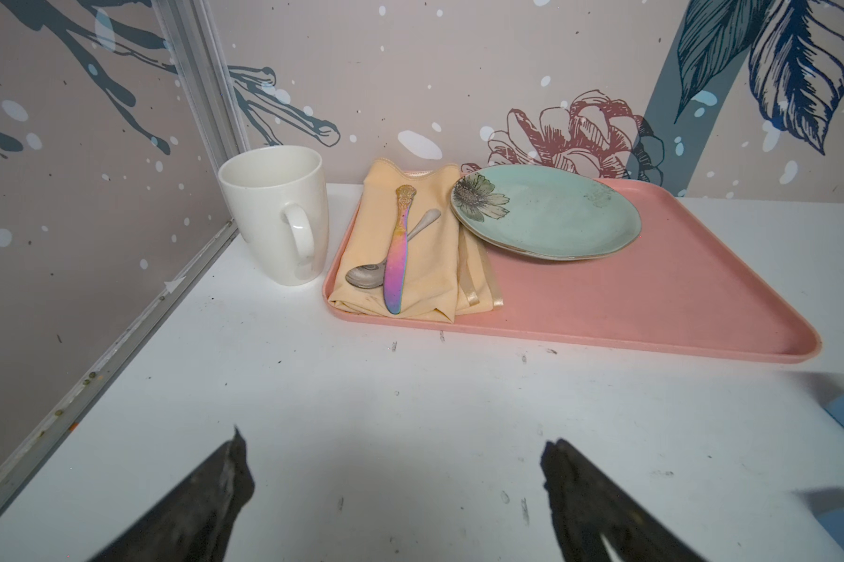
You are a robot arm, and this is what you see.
Operator: How far away along the pointing direction is the pink tray at <673, 295> from the gripper fingertips (metres)?
Robot: 0.178
Operator: On which side, left or right, of the fingers is the pink tray at <673, 295>?
Robot: right
Operator: Quick one: fingertip distance to the green plate at <542, 211> (metres)?
Robot: 0.347
